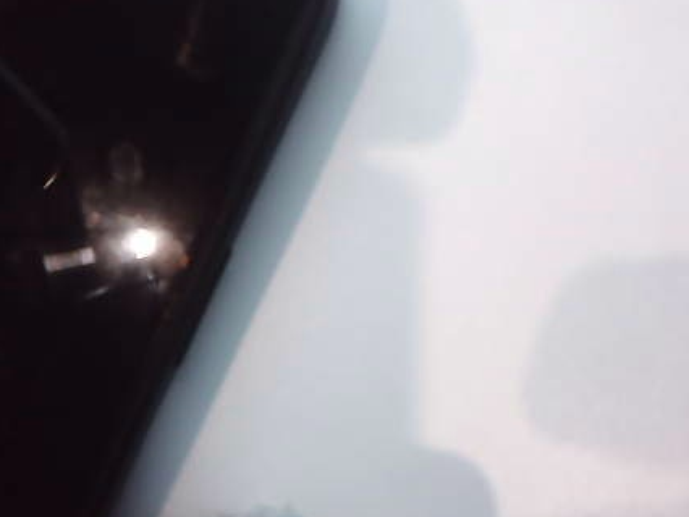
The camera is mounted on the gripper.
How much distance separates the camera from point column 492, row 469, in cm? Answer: 11 cm.
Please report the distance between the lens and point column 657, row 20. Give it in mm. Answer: 106 mm.
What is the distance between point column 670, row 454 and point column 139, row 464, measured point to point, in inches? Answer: 3 in.
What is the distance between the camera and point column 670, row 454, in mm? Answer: 103 mm.
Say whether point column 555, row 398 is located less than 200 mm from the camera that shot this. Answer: Yes.
